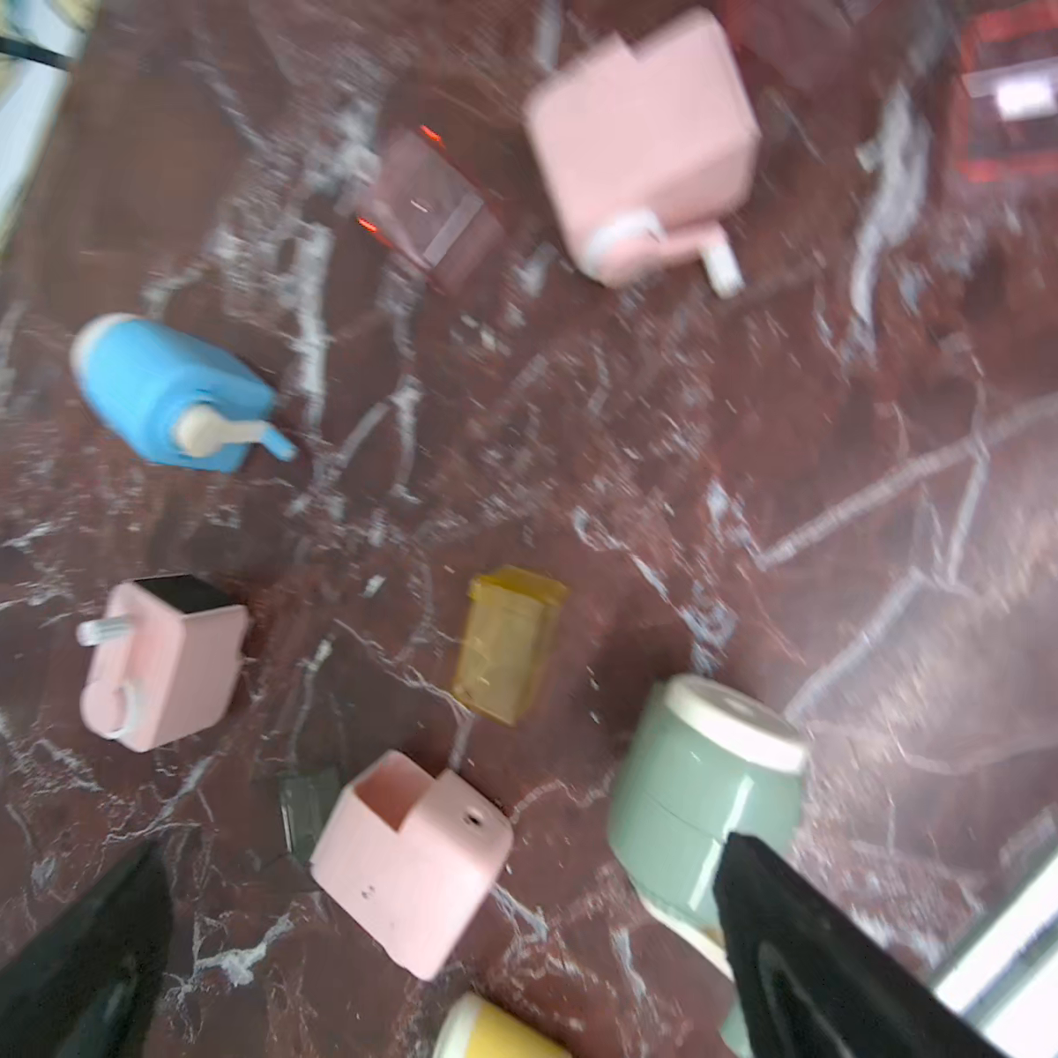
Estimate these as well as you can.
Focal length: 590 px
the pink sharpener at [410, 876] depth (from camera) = 27 centimeters
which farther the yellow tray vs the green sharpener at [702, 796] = the yellow tray
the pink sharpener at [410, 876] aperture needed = 8 centimeters
